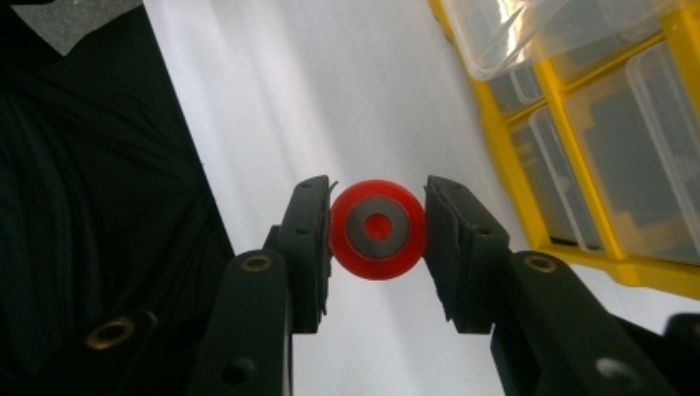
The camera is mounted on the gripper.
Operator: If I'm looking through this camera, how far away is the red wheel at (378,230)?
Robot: 86 mm
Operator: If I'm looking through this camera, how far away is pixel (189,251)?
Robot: 421 mm
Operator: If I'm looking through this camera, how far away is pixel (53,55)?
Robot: 445 mm
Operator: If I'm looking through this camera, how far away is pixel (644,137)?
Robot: 188 mm
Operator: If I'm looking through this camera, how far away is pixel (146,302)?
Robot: 395 mm
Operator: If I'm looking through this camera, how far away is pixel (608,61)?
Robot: 193 mm
